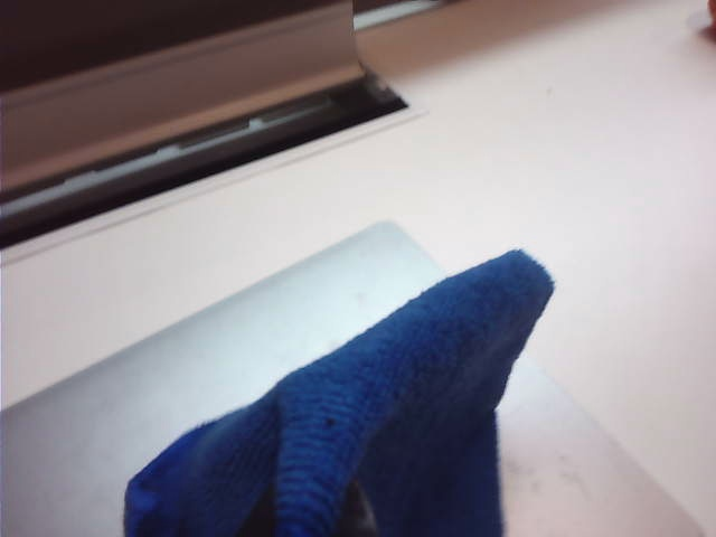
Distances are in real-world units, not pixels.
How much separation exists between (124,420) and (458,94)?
364mm

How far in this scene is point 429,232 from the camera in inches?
13.70

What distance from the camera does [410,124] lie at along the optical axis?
1.398ft

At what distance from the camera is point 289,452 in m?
0.08

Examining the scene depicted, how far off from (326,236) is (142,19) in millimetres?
233

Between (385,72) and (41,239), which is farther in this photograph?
(385,72)

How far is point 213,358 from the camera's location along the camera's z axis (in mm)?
265

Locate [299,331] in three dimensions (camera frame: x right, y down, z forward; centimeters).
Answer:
(-3.7, 3.4, 27.5)

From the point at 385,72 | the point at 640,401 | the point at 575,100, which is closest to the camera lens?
the point at 640,401

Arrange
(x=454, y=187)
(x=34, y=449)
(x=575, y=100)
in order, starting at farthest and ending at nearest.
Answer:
1. (x=575, y=100)
2. (x=454, y=187)
3. (x=34, y=449)

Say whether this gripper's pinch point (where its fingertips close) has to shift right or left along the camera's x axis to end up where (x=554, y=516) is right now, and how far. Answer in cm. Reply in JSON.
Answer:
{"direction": "right", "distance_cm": 8.9}

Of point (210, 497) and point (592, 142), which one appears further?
point (592, 142)

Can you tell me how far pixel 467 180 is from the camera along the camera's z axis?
381mm

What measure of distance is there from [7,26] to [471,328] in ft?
1.35

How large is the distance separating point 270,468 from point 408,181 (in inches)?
11.93

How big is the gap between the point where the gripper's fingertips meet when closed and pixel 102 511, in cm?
17.6

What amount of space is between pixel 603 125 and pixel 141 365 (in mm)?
385

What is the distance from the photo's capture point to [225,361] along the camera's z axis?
0.26m

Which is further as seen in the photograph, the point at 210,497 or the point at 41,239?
the point at 41,239

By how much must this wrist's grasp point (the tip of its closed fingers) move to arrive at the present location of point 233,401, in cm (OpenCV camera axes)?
(-5.7, 2.7, 15.5)

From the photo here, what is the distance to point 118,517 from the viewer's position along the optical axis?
21.8 centimetres

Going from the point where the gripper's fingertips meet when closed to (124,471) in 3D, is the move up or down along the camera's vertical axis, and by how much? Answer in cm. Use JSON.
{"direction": "down", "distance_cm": 5.3}

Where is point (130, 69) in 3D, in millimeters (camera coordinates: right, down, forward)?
(-184, -156, 397)

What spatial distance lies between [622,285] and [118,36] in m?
0.41

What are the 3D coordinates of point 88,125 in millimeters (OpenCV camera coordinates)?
(-223, -115, 409)

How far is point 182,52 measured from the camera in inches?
16.06

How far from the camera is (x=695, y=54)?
19.18 inches
